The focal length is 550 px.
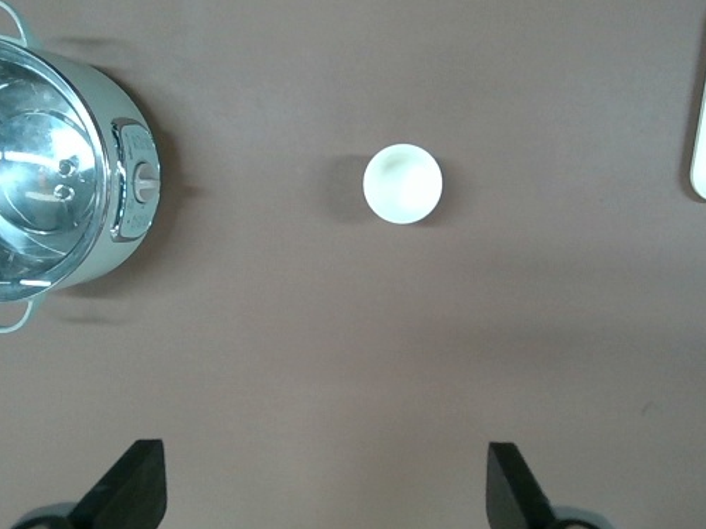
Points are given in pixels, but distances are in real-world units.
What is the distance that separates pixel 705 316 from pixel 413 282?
34.3cm

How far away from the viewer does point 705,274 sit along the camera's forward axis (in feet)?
2.028

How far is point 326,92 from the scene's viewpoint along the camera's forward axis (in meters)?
0.605

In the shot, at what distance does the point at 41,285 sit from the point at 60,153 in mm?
149

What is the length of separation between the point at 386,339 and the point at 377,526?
0.807 ft

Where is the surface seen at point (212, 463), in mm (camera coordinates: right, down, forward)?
(-175, 249, 683)

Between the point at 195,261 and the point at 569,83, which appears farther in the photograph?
the point at 195,261

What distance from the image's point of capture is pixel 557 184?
61.0 centimetres

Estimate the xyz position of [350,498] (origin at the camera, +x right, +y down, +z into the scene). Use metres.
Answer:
(-0.003, 0.293, 0.682)

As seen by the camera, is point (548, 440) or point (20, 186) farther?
point (548, 440)

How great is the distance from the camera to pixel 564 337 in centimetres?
63.7

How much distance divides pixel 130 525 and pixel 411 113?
1.772 feet

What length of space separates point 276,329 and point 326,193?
0.171 m

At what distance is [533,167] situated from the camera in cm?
60.8

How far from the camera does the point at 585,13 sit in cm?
58.0

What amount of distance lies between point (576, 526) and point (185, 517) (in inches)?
27.39

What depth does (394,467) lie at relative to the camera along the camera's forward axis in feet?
2.206

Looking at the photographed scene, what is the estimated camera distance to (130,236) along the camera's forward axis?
1.820 feet

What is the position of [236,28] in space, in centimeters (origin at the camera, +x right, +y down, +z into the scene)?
(-12.7, -25.8, 59.9)

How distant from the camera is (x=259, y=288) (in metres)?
0.644

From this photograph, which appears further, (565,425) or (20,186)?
(565,425)
